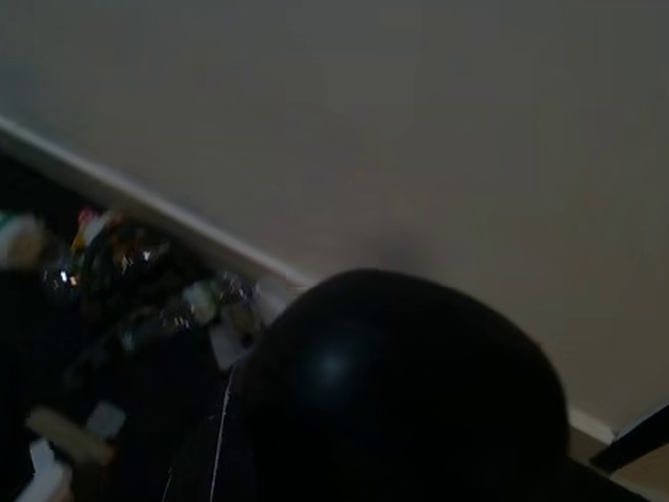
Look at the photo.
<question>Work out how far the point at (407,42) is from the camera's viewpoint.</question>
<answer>Roughly 383 millimeters</answer>
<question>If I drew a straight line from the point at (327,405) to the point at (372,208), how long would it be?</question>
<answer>Roughly 444 millimeters</answer>
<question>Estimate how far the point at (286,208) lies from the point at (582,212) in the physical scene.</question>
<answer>Roughly 279 millimeters</answer>
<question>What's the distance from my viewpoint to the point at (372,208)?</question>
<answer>Roughly 520 millimeters</answer>
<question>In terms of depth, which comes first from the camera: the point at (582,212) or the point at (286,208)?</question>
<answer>The point at (582,212)</answer>
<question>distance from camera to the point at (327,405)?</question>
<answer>Roughly 81 millimeters</answer>
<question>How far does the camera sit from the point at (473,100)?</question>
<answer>Roughly 390 millimeters</answer>
